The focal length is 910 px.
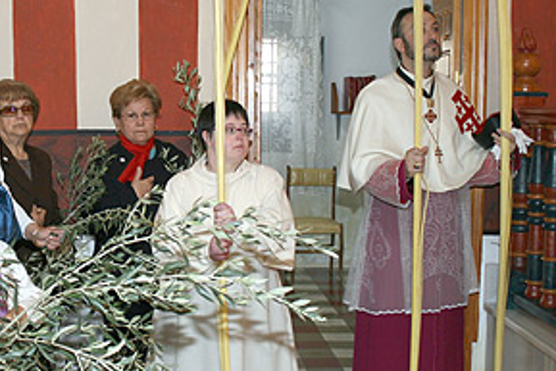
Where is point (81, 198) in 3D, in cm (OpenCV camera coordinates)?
(-90, 6, 410)

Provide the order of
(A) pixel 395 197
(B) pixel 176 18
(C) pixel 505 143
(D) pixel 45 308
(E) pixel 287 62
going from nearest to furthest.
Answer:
1. (D) pixel 45 308
2. (C) pixel 505 143
3. (A) pixel 395 197
4. (B) pixel 176 18
5. (E) pixel 287 62

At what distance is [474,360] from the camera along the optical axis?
475 cm

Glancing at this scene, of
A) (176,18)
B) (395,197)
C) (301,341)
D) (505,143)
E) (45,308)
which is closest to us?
(45,308)

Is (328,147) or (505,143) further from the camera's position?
(328,147)

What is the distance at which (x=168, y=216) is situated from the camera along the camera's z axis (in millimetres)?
3414

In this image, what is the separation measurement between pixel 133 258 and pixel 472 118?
108 inches

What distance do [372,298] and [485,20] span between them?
1.68 metres

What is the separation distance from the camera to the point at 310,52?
9.23 meters

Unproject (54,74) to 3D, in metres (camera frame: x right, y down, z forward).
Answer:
(-1.18, -0.59, 4.73)

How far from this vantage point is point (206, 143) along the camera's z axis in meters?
3.40

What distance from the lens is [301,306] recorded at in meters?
1.85

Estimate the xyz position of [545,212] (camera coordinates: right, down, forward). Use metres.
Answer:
(1.16, 0.12, 4.20)

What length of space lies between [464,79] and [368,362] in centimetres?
160

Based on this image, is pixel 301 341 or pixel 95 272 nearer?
pixel 95 272

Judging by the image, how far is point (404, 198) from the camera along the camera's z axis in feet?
12.9

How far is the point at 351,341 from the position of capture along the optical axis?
6356 mm

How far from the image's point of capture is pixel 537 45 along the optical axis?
501 centimetres

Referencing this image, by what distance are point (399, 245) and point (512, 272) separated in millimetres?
723

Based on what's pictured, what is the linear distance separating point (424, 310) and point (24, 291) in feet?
7.17

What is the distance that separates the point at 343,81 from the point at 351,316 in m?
3.01

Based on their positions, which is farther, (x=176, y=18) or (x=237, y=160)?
(x=176, y=18)

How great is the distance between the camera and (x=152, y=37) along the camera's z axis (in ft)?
15.7
